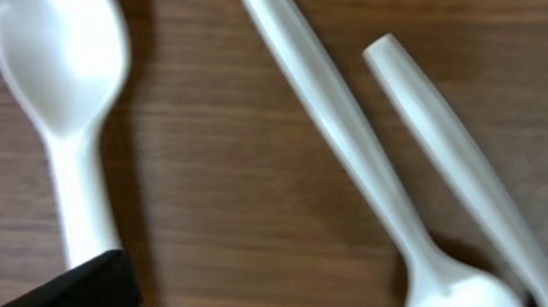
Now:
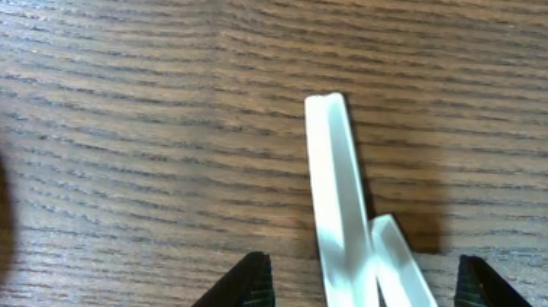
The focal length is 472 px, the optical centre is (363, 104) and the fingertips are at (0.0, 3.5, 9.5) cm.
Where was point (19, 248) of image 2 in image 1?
[158, 38]
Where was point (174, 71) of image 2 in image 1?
out of view
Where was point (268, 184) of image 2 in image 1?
out of view
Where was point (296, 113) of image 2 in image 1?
out of view
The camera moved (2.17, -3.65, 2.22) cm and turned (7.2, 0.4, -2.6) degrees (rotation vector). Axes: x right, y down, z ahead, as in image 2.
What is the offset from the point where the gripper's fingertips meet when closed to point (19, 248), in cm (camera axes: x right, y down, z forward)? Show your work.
Match in image 1: (158, 38)
Lens distortion: small
With the camera's turn undone = (158, 38) rotated by (-7.2, -0.4, 2.6) degrees = (158, 88)
Shift in y = 88 − 248 = -160 px
Pixels from centre = 88 − 104 = -16 px
Depth = (focal length × move down − pixels from centre × move ahead) / shift = (472 × (-3.65) − (-16) × 2.22) / (-160) = (-1722.8 − (-35.52)) / (-160) = -1687.28 / (-160) = 10.5 cm
Right of the camera ≈ -7.8 cm
Down from the camera ≈ 3.3 cm
Offset = (right, down, depth) − fingertips = (-7.8, 3.3, 10.5) − (0.0, 3.5, 9.5) = (-7.8, -0.2, 1.0) cm
If I closed now, would that point be between the fingertips? no
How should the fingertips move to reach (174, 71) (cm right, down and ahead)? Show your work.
Match in image 1: out of view, so can't triangulate
Estimated depth ≈ 9.6 cm
Right of the camera = (x − centre x) × depth / focal length = (174 − 363) × 9.6 / 472 = -3.8 cm
Down from the camera = (y − centre y) × depth / focal length = (71 − 104) × 9.6 / 472 = -0.7 cm
Offset = (right, down, depth) − fingertips = (-3.8, -0.7, 9.6) − (0.0, 3.5, 9.5) = (-3.8, -4.2, 0.1) cm
If I closed now, would that point be between the fingertips? no
